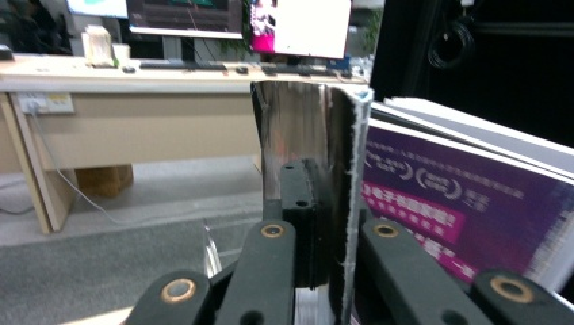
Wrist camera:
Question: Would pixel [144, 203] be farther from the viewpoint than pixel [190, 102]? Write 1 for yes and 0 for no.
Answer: 1

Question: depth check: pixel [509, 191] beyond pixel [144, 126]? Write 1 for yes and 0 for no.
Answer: 0

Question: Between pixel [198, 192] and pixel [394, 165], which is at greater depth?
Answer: pixel [198, 192]

